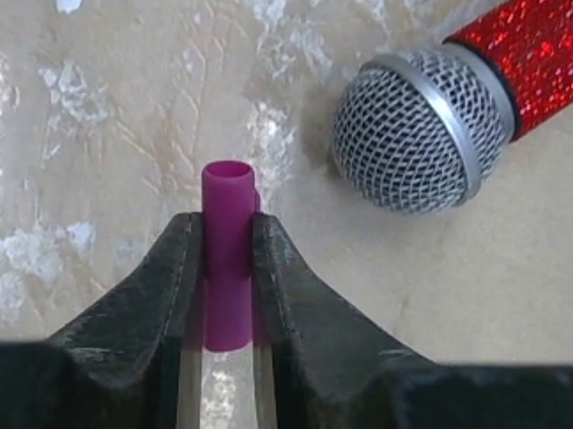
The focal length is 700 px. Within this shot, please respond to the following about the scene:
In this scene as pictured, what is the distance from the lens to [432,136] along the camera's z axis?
0.192 m

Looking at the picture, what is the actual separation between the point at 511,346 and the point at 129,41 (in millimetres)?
171

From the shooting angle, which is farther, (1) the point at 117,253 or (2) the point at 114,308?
(1) the point at 117,253

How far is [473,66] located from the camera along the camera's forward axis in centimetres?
20.2

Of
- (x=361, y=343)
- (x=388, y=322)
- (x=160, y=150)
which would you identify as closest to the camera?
(x=361, y=343)

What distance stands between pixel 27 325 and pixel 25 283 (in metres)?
0.014

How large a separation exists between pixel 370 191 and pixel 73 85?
100 mm

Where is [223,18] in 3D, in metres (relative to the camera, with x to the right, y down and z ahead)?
(-0.021, -0.065, 0.226)

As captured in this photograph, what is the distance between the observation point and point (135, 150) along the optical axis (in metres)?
0.225

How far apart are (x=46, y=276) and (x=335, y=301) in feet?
0.496

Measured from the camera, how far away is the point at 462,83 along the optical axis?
7.72 inches

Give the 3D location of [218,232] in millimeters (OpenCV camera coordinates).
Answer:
(-14, 3, 140)

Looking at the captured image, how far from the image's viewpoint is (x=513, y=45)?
0.205 meters

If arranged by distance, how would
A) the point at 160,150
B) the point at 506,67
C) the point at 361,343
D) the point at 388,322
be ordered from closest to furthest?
1. the point at 361,343
2. the point at 506,67
3. the point at 160,150
4. the point at 388,322

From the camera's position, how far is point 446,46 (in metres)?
0.210

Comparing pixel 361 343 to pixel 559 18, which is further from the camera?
pixel 559 18

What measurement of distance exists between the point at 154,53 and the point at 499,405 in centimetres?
20.6

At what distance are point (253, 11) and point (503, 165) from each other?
0.103 meters

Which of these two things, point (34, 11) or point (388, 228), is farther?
point (388, 228)

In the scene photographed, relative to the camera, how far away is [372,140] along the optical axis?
19.7cm

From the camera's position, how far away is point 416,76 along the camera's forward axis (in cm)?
19.3

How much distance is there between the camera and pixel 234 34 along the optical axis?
0.747 feet

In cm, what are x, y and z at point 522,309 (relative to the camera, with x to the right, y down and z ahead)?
(8.3, 3.3, 25.7)
